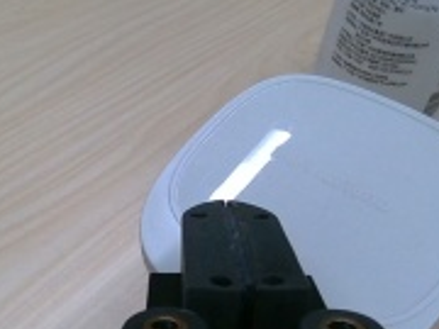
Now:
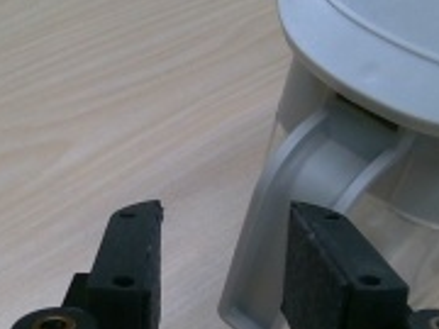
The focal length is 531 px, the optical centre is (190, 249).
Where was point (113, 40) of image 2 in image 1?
[19, 162]
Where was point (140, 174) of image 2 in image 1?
[51, 318]
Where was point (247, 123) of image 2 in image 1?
hidden
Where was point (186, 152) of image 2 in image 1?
[98, 285]
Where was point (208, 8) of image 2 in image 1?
[115, 112]
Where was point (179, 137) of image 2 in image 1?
[90, 269]
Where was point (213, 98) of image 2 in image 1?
[123, 218]
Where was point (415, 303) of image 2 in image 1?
out of view
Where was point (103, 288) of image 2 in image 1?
on the gripper
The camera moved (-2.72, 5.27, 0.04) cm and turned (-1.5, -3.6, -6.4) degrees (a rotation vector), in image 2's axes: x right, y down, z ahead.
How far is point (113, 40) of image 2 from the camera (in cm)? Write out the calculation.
Match in image 1: (19, 162)
Lens distortion: small
Corrected for the turn = (19, 162) rotated by (1.5, 3.6, 6.4) degrees = (66, 133)
Shift in y = 133 − 40 = 93 px
Pixels from centre = 133 − 249 = -116 px
Depth = (focal length × move down − pixels from centre × move ahead) / shift = (531 × 5.27 − (-116) × 0.04) / 93 = (2798.37 − (-4.64)) / 93 = 2803.01 / 93 = 30.1 cm
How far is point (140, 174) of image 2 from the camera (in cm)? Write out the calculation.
Match in image 1: (51, 318)
Lens distortion: small
Corrected for the turn = (51, 318) rotated by (1.5, 3.6, 6.4) degrees = (80, 289)
Shift in y = 289 − 174 = 115 px
Pixels from centre = 289 − 249 = 40 px
Depth = (focal length × move down − pixels from centre × move ahead) / shift = (531 × 5.27 − 40 × 0.04) / 115 = (2798.37 − 1.6) / 115 = 2796.77 / 115 = 24.3 cm
